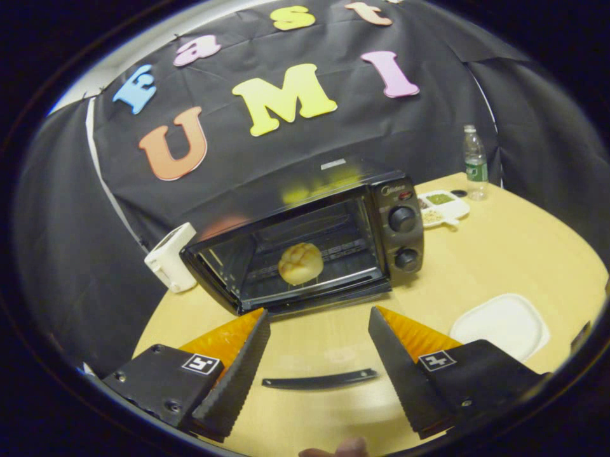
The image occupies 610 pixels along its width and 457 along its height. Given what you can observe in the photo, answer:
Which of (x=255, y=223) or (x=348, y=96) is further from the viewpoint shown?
(x=348, y=96)

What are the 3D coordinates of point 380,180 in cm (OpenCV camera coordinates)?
(8.8, -6.5, 22.3)

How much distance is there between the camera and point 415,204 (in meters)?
0.232

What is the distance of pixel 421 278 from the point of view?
29.5cm

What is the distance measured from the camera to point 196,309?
0.436 metres

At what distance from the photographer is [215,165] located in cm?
71.0

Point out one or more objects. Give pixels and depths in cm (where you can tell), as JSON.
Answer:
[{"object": "white plate", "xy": [501, 323]}, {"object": "black electric oven", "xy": [314, 235]}, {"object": "small tray", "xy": [441, 206], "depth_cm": 42.3}, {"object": "water bottle", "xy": [475, 162]}, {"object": "round golden bun", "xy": [301, 263], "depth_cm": 35.6}]

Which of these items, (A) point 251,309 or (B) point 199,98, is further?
(B) point 199,98

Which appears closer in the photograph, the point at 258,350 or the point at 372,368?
the point at 258,350

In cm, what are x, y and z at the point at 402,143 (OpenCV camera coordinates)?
(37.5, -38.3, 66.4)

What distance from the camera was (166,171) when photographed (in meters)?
0.652

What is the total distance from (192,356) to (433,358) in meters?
0.112

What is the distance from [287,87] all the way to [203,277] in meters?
0.782

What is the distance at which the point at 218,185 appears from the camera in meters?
0.740

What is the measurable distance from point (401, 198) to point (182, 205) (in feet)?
2.633

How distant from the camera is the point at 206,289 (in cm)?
28.6

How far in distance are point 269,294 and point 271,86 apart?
0.808 metres

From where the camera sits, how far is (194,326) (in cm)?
37.8
